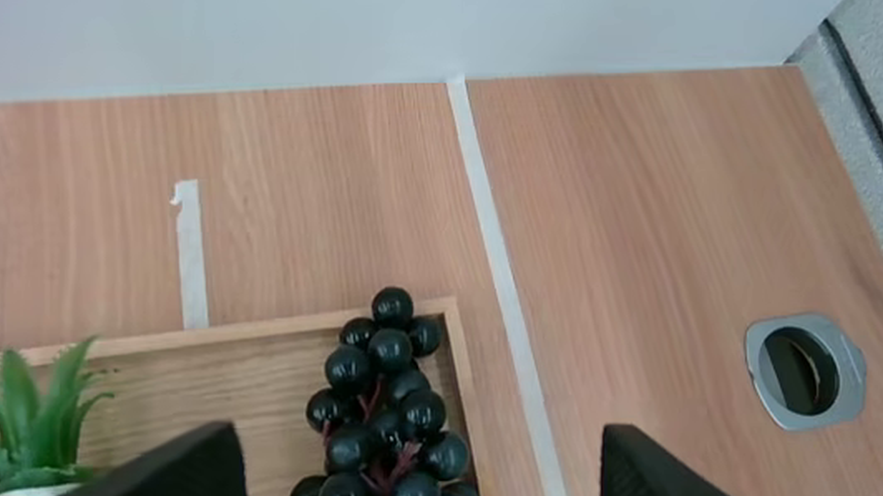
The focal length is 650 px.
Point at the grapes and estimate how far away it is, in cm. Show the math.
Location: (389, 470)
Edges: (290, 494), (465, 442)
Size in the image = √((465 − 290)² + (494 − 442)²) = 183 px
True size ≈ 7.6 cm
Depth = focal length × true size / size in the image = 650 × 7.6 / 183 = 27.0 cm
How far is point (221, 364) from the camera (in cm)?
31.2
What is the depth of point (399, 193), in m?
0.375
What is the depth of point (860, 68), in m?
0.432
